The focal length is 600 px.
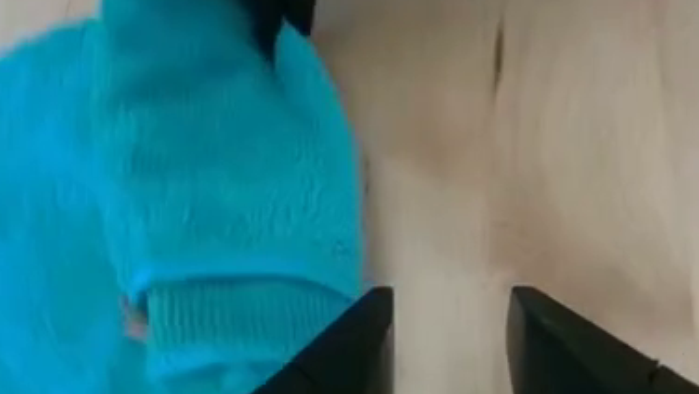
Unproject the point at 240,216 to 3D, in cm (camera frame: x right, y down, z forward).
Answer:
(-2.7, 0.5, 15.2)

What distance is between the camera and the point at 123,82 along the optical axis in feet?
0.55

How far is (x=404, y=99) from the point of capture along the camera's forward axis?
18.1 centimetres

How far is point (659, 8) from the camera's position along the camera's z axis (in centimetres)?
16.5

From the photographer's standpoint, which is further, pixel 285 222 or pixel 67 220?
pixel 67 220

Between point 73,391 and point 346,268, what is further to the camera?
point 73,391

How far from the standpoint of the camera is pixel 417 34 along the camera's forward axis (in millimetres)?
188

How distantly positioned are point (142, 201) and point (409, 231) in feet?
0.23

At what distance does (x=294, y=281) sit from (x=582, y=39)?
0.11 meters

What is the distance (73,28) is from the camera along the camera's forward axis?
23.2cm

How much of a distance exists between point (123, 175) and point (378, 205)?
0.07 metres

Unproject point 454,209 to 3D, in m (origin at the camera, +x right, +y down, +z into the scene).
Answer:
(0.029, 0.003, 0.162)

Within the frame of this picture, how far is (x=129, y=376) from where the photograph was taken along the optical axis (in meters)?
0.17

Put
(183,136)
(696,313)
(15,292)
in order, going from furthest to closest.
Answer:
1. (15,292)
2. (183,136)
3. (696,313)

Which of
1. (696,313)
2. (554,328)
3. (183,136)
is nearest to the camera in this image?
(554,328)

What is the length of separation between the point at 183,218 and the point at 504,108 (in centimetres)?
9.2

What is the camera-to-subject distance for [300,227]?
0.497 ft

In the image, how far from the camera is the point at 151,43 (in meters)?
0.17

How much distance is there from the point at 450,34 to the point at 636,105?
59 mm

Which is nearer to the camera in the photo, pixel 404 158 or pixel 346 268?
pixel 346 268

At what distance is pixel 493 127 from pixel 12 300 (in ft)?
0.50

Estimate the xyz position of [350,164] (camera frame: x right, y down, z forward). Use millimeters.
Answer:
(1, -9, 163)

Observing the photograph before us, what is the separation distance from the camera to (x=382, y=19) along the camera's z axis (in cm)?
19.5
